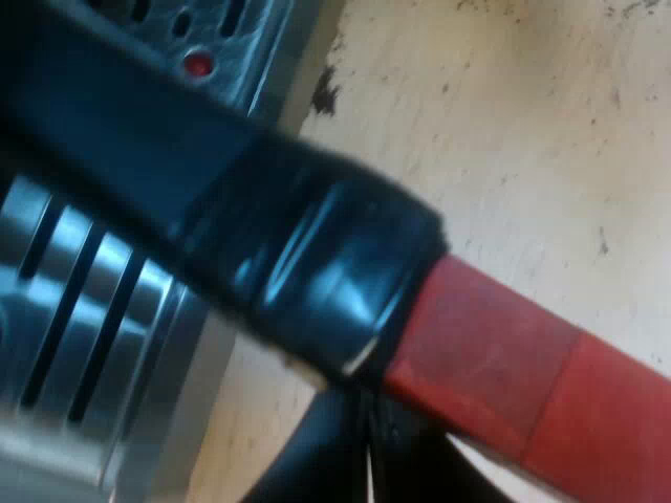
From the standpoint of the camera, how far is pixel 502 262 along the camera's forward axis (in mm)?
293

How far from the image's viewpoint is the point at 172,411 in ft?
0.705

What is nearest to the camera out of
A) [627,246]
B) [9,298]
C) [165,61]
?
[9,298]

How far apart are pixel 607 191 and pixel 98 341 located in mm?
236

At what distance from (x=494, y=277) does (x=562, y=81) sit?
0.107 m

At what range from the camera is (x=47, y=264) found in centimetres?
21.1

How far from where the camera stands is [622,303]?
0.972ft

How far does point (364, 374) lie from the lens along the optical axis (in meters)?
0.110

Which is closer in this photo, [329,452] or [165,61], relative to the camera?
[329,452]

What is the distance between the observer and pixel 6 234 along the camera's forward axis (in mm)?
211

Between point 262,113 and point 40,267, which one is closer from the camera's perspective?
point 40,267

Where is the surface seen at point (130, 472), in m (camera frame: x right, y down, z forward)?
(-0.069, 0.066, 0.206)

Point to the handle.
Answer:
(241, 224)

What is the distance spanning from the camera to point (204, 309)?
0.221 meters

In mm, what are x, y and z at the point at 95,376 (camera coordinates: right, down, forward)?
(-80, 35, 207)

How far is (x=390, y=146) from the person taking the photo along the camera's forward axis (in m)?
0.296

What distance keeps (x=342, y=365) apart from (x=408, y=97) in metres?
0.214

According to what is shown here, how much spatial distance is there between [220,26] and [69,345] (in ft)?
0.408
